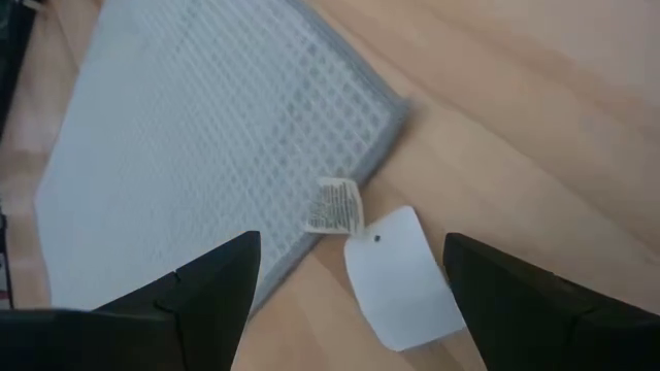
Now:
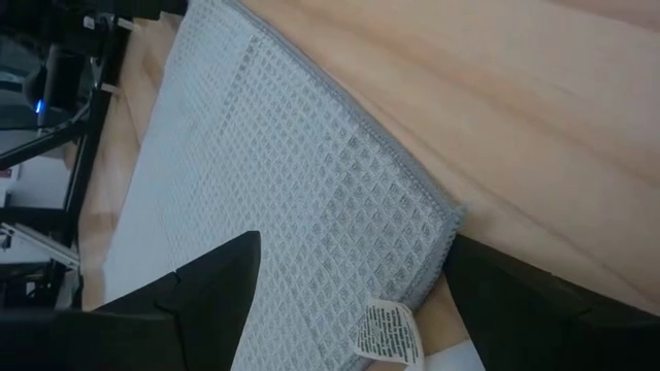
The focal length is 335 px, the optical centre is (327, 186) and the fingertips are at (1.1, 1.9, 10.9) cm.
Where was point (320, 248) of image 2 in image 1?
[277, 148]
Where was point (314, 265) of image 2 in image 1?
[270, 164]
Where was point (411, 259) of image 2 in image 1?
[360, 146]
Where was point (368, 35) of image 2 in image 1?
out of view
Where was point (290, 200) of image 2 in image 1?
[250, 108]
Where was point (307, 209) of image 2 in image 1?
[267, 113]
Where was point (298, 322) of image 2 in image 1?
[254, 217]
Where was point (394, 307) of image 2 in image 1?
[342, 182]
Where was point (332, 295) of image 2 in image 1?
[286, 187]
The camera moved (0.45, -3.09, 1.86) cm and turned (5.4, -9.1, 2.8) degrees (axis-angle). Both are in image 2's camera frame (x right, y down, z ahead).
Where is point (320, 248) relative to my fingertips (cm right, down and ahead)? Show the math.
Same point in image 1: (277, 148)
Lens distortion: small
With the camera's turn undone = (277, 148) rotated by (-5.4, 9.1, -2.8) degrees = (330, 181)
Shift in y = 181 - 248 = -67 px
Pixels from centre = 181 - 186 = -5 px
Depth = (focal length * move down - pixels from centre * move ahead) / shift = (335 * (-3.09) - (-5) * 1.86) / (-67) = (-1035.15 - (-9.3)) / (-67) = -1025.85 / (-67) = 15.3 cm
Right of the camera = (x - centre x) * depth / focal length = (320 - 327) * 15.3 / 335 = -0.3 cm
Down from the camera = (y - centre y) * depth / focal length = (248 - 186) * 15.3 / 335 = 2.8 cm
From the fingertips = (right, down, depth) - fingertips = (-0.3, 2.8, 15.3) - (1.1, 1.9, 10.9) = (-1.4, 0.9, 4.4) cm
Would closing now pinch that exact spot? no
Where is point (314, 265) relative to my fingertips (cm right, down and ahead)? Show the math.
Same point in image 1: (270, 164)
Lens distortion: small
With the camera's turn undone = (270, 164) rotated by (-5.4, 9.1, -2.8) degrees = (324, 197)
Shift in y = 197 - 265 = -68 px
Pixels from centre = 197 - 186 = 11 px
Depth = (focal length * move down - pixels from centre * move ahead) / shift = (335 * (-3.09) - 11 * 1.86) / (-68) = (-1035.15 - 20.46) / (-68) = -1055.61 / (-68) = 15.5 cm
Right of the camera = (x - centre x) * depth / focal length = (314 - 327) * 15.5 / 335 = -0.6 cm
Down from the camera = (y - centre y) * depth / focal length = (265 - 186) * 15.5 / 335 = 3.7 cm
From the fingertips = (right, down, depth) - fingertips = (-0.6, 3.7, 15.5) - (1.1, 1.9, 10.9) = (-1.7, 1.8, 4.6) cm
Would closing now pinch that exact spot? no
